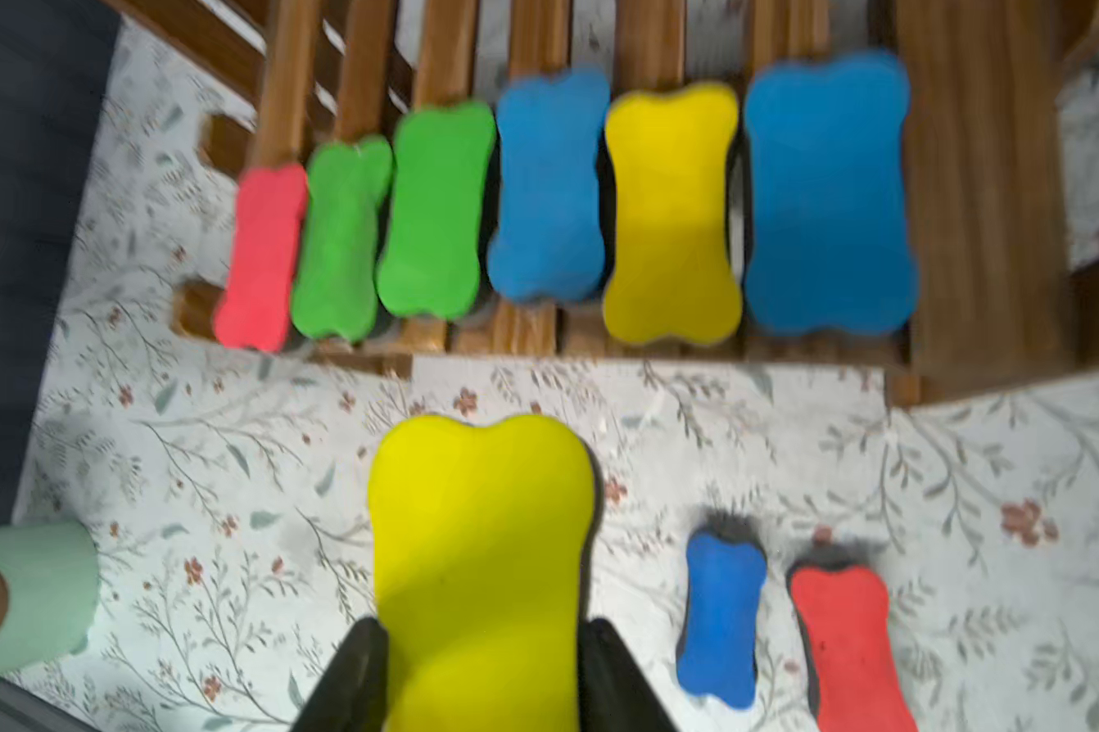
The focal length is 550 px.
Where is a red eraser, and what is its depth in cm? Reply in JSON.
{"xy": [843, 597], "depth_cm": 25.4}
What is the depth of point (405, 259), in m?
0.203
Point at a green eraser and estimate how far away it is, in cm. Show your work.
Position in the image: (351, 170)
Opposite edges: (330, 335), (352, 145)
Size in the image = √((352 - 330)² + (335 - 145)²) = 191 px
Physical size ≈ 7.3 cm
Depth = focal length · physical size / size in the image = 550 · 7.3 / 191 = 21.0 cm
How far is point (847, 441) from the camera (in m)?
0.284
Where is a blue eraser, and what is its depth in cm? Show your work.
Position in the image: (832, 269)
Opposite edges: (831, 65), (831, 327)
Size in the image = 327 - 65 = 262 px
Physical size ≈ 7.1 cm
Depth = focal length · physical size / size in the image = 550 · 7.1 / 262 = 14.9 cm
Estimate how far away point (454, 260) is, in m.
0.195
